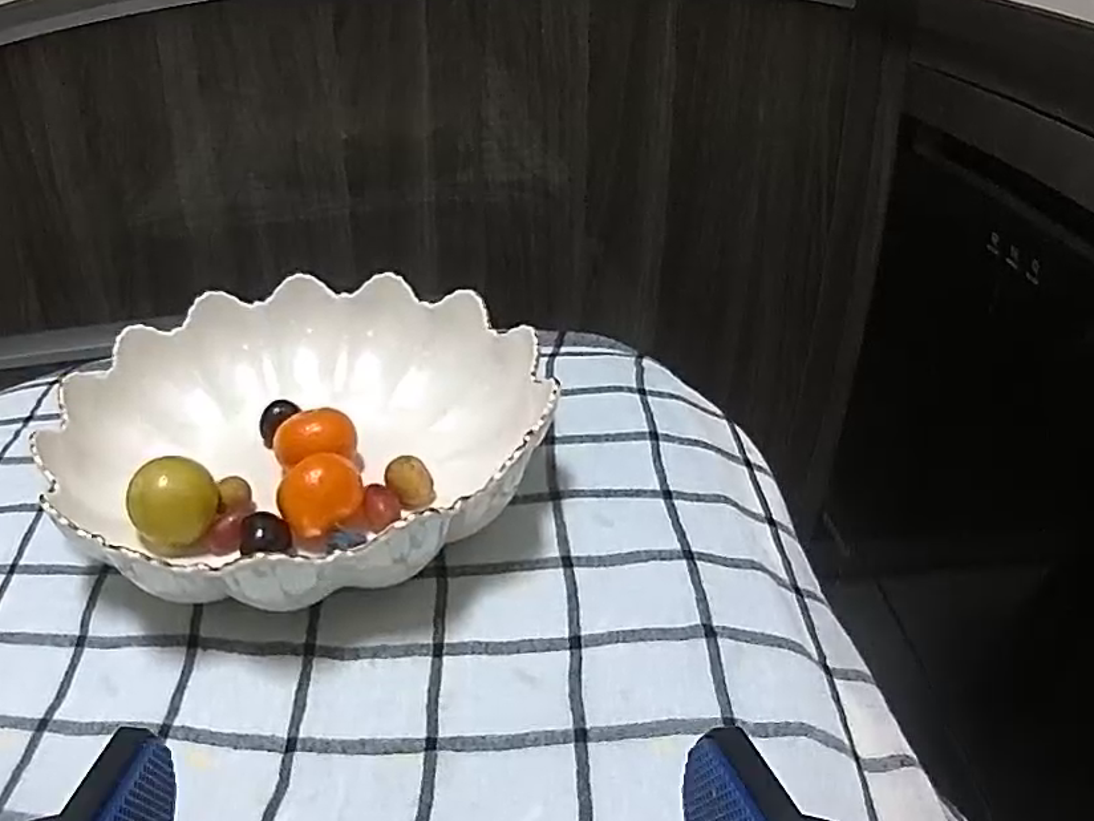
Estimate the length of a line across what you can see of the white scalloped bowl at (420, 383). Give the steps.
Actual size: about 27.3 cm
Edge pixels: (43, 499), (550, 382)
Size in pixels = sqrt((550 - 43)^2 + (499 - 382)^2) = 520 px
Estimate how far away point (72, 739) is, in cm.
33.4
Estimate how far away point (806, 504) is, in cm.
92.3
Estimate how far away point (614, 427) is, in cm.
49.6
